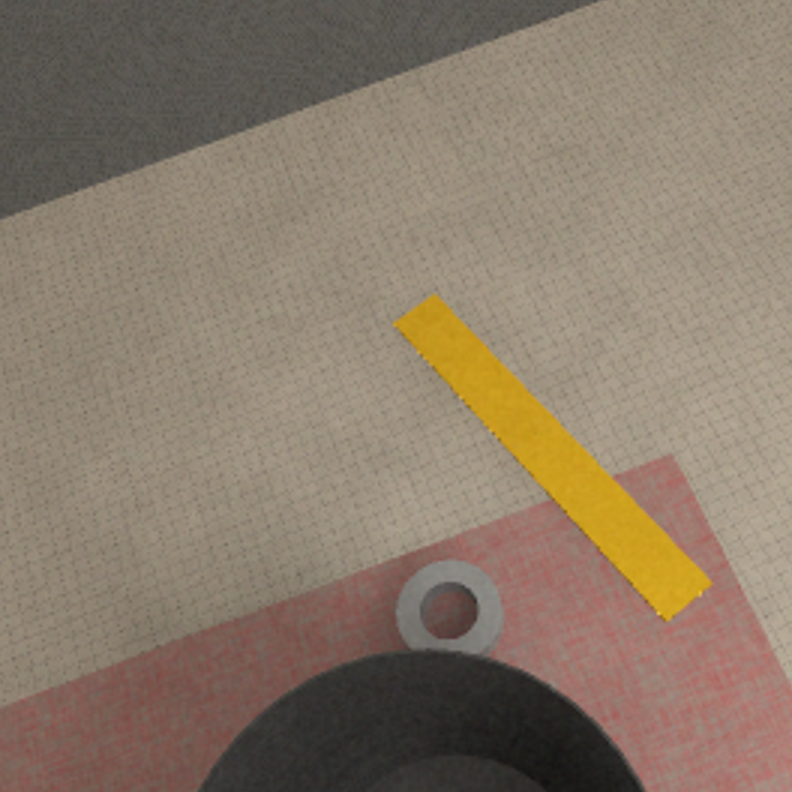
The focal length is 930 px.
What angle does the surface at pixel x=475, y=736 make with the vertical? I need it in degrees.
21 deg
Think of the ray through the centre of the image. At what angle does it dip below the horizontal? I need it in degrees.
60 deg
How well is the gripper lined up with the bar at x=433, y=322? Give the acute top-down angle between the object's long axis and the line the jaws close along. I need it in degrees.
52 deg
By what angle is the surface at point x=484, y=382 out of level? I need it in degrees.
0 deg
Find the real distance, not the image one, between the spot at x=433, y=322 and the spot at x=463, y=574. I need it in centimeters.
18 cm
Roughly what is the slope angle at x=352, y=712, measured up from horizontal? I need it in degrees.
80 deg
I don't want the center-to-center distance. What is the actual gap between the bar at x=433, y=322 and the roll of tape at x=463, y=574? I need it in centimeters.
6 cm
